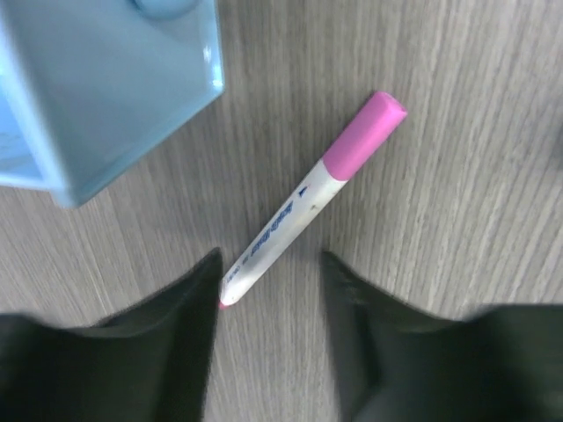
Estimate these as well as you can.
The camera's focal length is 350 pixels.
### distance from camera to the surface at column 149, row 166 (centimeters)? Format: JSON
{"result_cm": 14.9}

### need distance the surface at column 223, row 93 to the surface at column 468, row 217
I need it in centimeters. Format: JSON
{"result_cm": 10.0}

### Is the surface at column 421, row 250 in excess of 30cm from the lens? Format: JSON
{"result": false}

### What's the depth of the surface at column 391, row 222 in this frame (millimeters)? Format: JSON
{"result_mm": 135}

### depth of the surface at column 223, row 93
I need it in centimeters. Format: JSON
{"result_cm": 12.4}

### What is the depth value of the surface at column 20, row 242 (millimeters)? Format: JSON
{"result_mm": 199}

